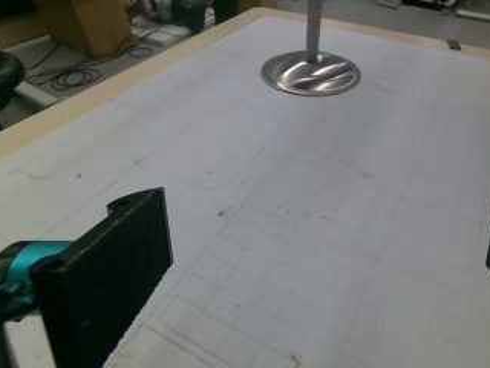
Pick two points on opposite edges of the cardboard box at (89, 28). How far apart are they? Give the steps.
True size: about 51.7 cm
Edges: (48, 28), (129, 28)
Apparent size = 129 - 48 = 81 px
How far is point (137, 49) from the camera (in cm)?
211.9
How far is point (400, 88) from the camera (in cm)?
47.5
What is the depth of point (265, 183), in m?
0.323
